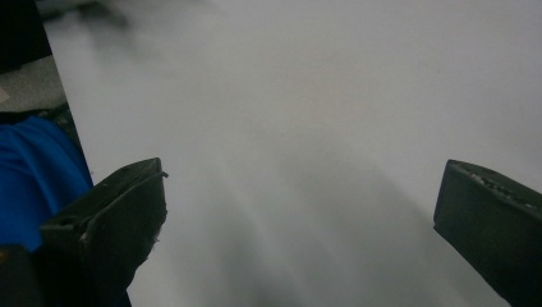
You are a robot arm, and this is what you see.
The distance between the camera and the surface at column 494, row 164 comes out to 165 mm.
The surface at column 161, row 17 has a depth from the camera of 301 mm.
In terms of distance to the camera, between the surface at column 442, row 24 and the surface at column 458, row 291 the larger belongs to the surface at column 442, row 24.
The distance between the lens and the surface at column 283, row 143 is 187 mm.
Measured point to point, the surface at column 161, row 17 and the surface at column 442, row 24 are 282 mm apart.
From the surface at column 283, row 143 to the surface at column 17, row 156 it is 234 mm.
